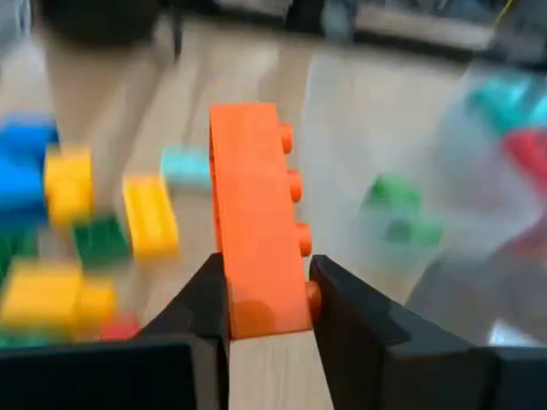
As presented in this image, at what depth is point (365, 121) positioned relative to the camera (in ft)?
1.44

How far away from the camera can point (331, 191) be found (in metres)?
0.34

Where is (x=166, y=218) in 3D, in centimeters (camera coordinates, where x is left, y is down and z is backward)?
(7.6, 0.9, -25.5)

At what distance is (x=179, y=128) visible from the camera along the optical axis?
1.185 feet

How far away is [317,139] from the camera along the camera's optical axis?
1.294 feet

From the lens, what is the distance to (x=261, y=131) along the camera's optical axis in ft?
0.35

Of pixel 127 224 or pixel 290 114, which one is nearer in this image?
pixel 127 224

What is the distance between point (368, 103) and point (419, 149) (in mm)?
94

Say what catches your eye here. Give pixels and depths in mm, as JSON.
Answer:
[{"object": "orange brick", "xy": [261, 216], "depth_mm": 98}]

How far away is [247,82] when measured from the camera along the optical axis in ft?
1.47

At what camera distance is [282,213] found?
0.324 ft

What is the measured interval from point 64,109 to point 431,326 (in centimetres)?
38.2

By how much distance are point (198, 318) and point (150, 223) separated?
0.20 meters

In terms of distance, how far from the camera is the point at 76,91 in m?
0.37

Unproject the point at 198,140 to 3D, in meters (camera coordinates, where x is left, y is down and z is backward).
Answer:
(0.073, -0.063, -0.353)

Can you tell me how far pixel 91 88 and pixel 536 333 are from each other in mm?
435

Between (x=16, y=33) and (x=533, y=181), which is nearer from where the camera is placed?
(x=533, y=181)

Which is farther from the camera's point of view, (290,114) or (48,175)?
(290,114)
